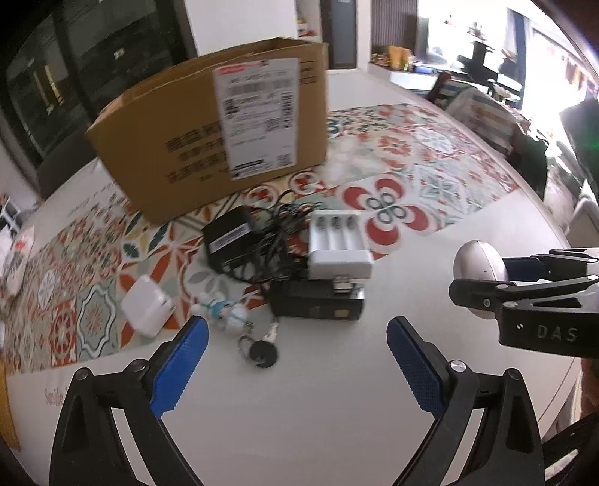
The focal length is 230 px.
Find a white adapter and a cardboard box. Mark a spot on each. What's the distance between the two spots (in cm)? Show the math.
White adapter: at (340, 252), depth ≈ 16.7 cm
Cardboard box: at (157, 137), depth ≈ 15.9 cm
Offset across the image ≈ 18.9 cm
Depth offset = 16.7 − 15.9 = 0.8 cm
Total distance = √(offset across the image² + depth offset²) = √(18.9² + 0.8²) = 18.9 cm
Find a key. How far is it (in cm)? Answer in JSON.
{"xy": [262, 351], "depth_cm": 16.3}
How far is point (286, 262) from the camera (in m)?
0.180
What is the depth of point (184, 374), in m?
0.079
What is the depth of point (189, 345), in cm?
8.9
